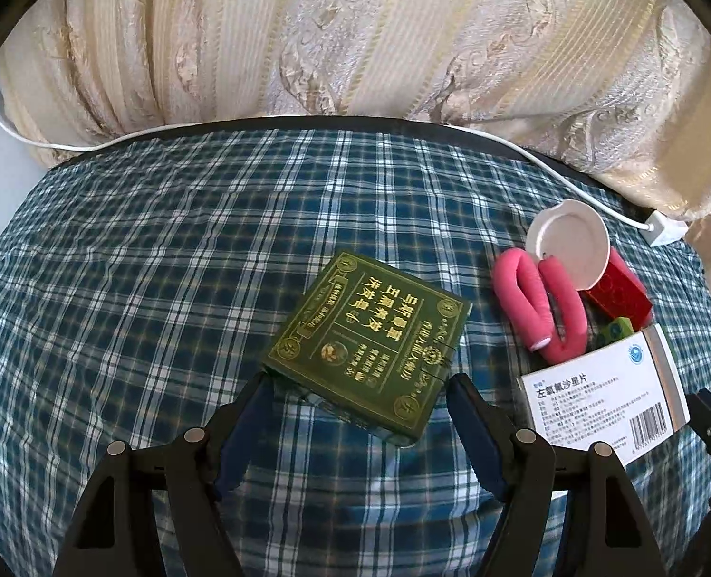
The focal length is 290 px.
**Report the depth value at the spot at (537, 316).
A. 0.14 m B. 0.05 m C. 0.08 m D. 0.03 m**
A

**How far does the camera sit from the white lid at (569, 251)?
A. 0.04 m B. 0.15 m C. 0.08 m**
B

**Which of these two is further from the camera: the pink foam curler at (538, 308), the spot at (346, 373)?
A. the pink foam curler at (538, 308) B. the spot at (346, 373)**
A

**I need to know if the spot at (598, 305) is closer than 0.092 m to the camera.
A. Yes B. No**
B

**Length of the straight line joining the white lid at (569, 251) and the pink foam curler at (538, 308)?
A. 0.05 m B. 0.02 m C. 0.11 m**
A

**the depth at the spot at (533, 326)?
A. 0.02 m B. 0.07 m C. 0.04 m D. 0.13 m**
D

